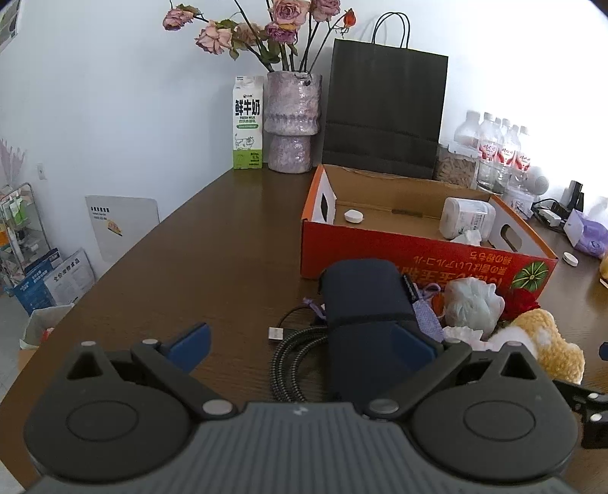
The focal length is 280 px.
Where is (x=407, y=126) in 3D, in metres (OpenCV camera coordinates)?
(0.228, -0.277, 0.538)

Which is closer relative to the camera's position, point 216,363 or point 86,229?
point 216,363

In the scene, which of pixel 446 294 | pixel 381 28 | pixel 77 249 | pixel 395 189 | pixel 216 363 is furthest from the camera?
pixel 77 249

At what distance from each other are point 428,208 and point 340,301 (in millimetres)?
344

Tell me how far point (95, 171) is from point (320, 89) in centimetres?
91.6

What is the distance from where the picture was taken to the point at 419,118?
1.708 ft

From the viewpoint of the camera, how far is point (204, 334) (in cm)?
12.0

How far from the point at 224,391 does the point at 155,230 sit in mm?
298

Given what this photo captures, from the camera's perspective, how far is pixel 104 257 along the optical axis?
3.641ft

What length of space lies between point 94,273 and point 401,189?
4.842 feet

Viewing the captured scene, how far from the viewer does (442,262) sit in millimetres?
274

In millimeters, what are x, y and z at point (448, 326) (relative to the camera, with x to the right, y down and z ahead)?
(139, 69, 238)

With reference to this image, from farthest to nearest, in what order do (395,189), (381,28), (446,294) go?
(381,28), (395,189), (446,294)

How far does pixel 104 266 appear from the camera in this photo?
115.1 cm

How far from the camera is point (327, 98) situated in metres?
0.60

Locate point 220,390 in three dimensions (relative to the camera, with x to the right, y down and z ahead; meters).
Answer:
(-0.063, 0.105, 0.197)

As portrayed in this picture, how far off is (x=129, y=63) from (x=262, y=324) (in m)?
0.94

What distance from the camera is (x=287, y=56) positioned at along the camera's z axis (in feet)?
1.64

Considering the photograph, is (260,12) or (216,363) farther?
(260,12)

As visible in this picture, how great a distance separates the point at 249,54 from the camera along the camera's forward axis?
1.972 ft

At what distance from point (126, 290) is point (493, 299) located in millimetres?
389

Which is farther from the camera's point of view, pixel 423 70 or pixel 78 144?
pixel 78 144

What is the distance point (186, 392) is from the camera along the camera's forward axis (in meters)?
0.06
